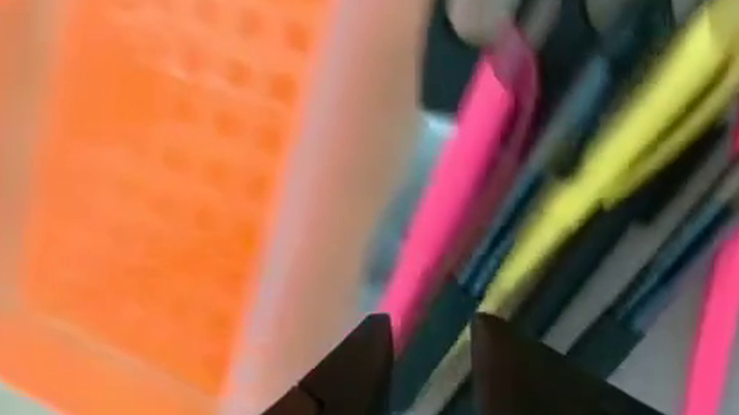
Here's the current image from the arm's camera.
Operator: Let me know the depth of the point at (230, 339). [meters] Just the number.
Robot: 0.197
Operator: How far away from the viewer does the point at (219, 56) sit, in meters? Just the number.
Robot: 0.195
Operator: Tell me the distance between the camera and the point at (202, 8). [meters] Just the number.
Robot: 0.198
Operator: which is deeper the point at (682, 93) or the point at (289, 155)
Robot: point at (289, 155)
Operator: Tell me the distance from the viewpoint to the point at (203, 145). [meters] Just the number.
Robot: 0.200
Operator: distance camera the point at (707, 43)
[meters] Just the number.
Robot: 0.112
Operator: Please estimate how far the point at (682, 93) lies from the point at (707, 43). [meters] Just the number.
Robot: 0.010
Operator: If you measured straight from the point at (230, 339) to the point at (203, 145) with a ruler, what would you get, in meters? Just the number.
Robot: 0.067
